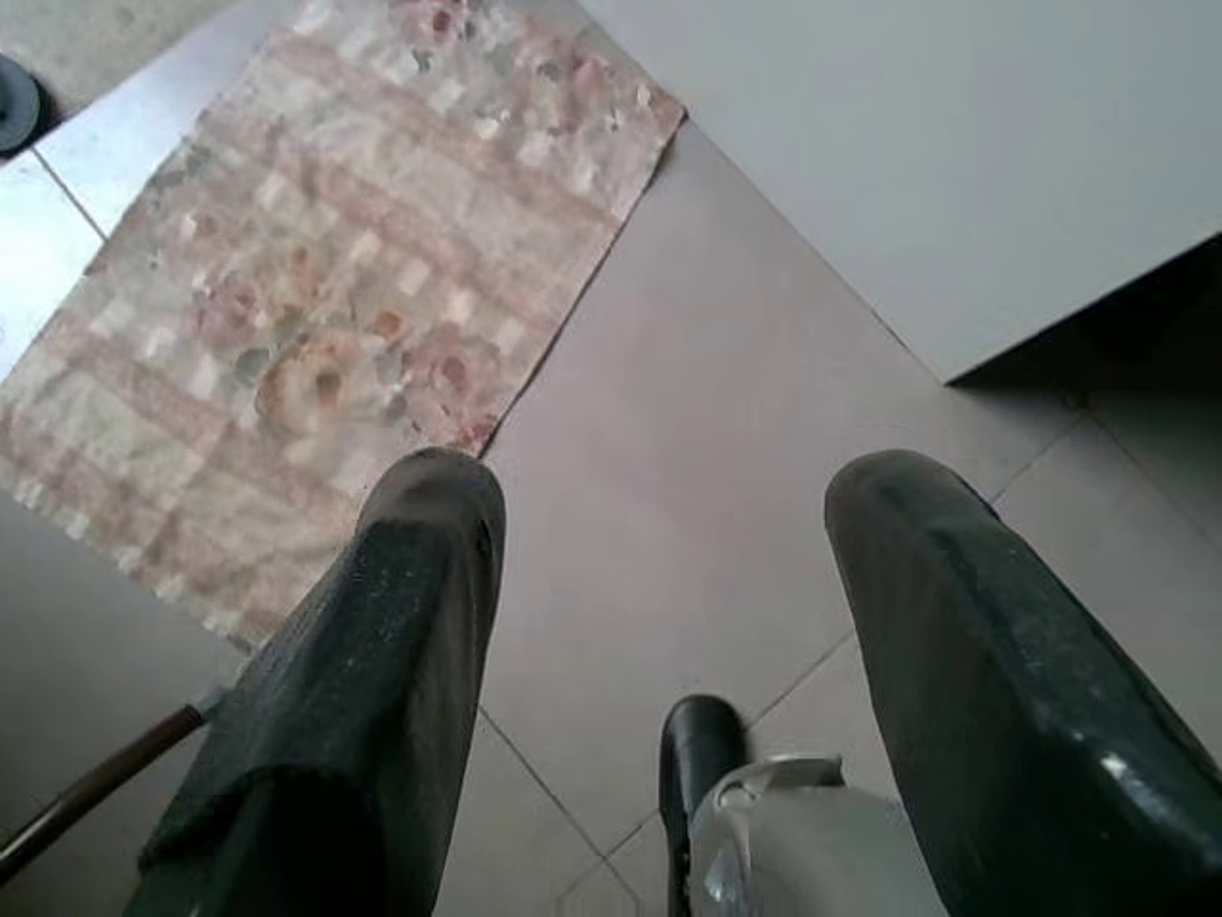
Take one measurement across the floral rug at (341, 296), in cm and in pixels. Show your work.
Real span ~ 38.3 cm
Endpoints: (163, 166), (503, 414)
Apparent span = sqrt((503 - 163)**2 + (414 - 166)**2) = 421 px
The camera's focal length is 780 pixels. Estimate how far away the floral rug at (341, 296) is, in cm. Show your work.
Distance from the camera = focal length * real span / apparent span = 780 * 38.3 / 421 = 71.0 cm
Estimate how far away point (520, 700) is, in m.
0.65
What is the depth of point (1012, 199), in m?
0.47
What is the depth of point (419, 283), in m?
0.69
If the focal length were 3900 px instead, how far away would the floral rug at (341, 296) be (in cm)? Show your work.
Distance from the camera = focal length * real span / apparent span = 3900 * 38.3 / 421 = 354.8 cm
